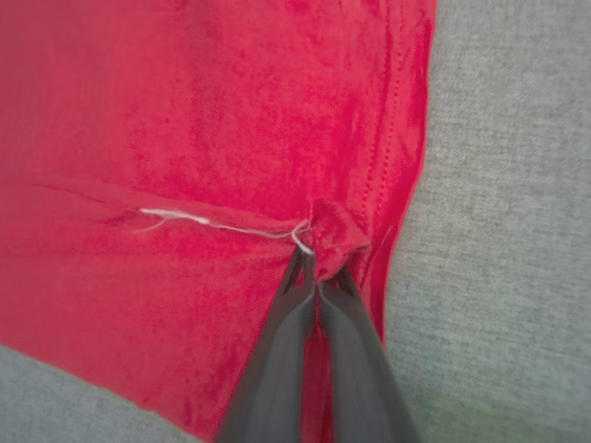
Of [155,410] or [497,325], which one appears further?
[155,410]

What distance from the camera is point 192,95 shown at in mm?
127

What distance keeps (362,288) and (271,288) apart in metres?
0.031

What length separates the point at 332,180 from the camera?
10.4 centimetres

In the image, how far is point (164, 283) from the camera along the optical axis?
0.119 meters

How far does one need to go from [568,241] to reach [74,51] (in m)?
0.224

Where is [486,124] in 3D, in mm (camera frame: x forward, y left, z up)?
(96, -63, 32)

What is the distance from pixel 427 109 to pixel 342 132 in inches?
1.15

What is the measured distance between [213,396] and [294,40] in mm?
137

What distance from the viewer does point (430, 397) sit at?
0.296 feet

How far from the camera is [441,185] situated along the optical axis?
97 mm

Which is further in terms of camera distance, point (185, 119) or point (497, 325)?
point (185, 119)

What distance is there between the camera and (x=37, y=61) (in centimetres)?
15.9

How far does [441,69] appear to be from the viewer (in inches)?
4.06

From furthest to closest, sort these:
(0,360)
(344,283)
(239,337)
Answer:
(0,360) > (239,337) > (344,283)

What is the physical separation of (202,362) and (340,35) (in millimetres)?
132

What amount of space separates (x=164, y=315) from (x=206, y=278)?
23 mm

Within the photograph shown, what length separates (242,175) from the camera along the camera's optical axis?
11.5 cm

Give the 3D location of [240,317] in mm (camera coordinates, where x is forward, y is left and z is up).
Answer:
(108, 20, -34)

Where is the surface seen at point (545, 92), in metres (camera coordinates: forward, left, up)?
(0.093, -0.081, 0.042)

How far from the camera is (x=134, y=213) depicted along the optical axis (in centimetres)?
12.6

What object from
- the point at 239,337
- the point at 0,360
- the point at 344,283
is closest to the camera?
the point at 344,283

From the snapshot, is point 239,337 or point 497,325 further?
point 239,337
